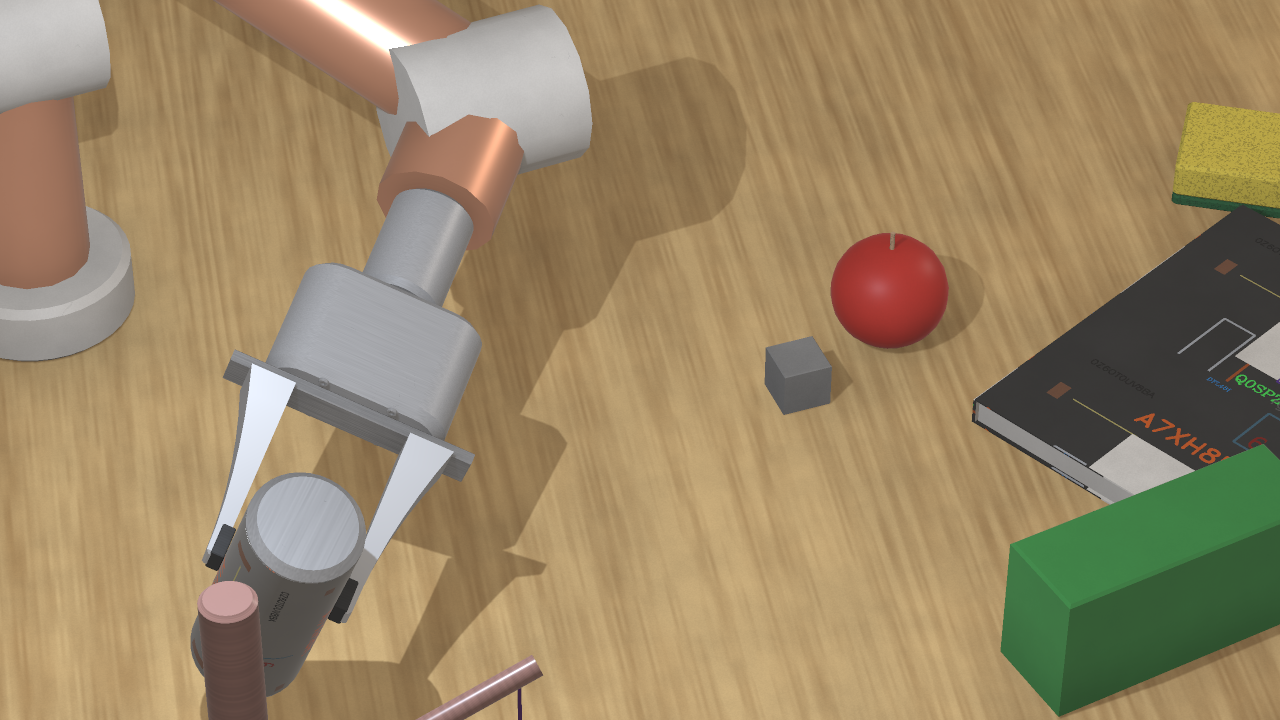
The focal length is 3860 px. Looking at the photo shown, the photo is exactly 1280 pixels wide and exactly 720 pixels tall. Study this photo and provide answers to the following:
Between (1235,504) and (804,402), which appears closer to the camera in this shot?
(1235,504)

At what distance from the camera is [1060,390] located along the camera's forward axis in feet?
6.494

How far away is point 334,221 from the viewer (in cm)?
210.8

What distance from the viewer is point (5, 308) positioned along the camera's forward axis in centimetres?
199.6

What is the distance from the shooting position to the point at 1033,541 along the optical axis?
1809 mm

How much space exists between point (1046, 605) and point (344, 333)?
13.74 inches

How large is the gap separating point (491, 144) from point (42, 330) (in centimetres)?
30.1

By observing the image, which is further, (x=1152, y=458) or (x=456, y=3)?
(x=456, y=3)

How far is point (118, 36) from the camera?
2238 millimetres

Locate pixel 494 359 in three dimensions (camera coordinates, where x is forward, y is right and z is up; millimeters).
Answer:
(2021, -76, 0)

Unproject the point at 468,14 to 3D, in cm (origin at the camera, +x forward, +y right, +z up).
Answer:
(225.6, -10.0, 20.2)

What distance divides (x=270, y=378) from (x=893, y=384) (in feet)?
1.277

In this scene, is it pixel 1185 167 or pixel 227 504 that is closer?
pixel 227 504

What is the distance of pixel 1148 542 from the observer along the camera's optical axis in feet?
5.935

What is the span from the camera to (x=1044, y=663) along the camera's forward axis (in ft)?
5.964

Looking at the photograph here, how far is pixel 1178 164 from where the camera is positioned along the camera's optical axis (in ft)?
6.912

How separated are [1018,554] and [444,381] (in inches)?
11.03
